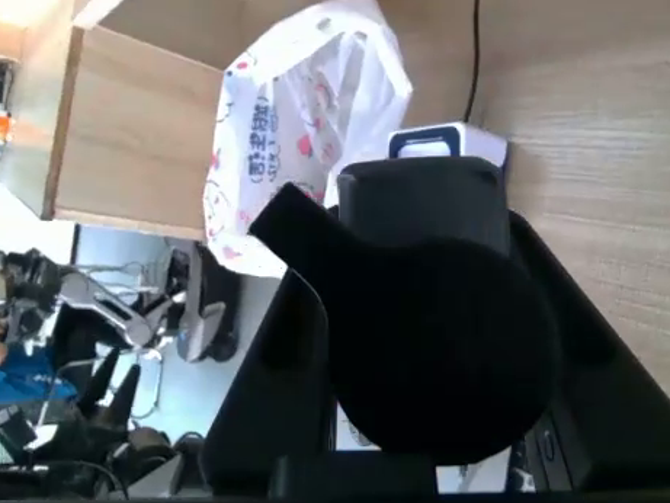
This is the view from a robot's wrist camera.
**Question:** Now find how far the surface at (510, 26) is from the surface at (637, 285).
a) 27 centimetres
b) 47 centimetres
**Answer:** a)

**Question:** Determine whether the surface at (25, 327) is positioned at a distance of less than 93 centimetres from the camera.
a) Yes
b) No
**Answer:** b)

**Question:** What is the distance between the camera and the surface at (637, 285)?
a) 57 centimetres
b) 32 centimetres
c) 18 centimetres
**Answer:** b)

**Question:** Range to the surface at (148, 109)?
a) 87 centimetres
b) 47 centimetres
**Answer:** a)

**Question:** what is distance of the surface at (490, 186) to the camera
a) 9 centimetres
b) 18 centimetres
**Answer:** a)

